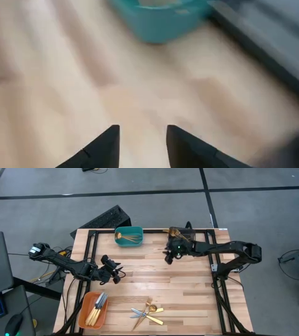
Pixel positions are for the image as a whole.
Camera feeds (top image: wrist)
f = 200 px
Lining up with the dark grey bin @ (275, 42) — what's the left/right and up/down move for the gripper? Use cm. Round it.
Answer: Roughly 23 centimeters to the right and 3 centimeters up.
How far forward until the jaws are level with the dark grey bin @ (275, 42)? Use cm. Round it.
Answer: Something like 23 centimeters.
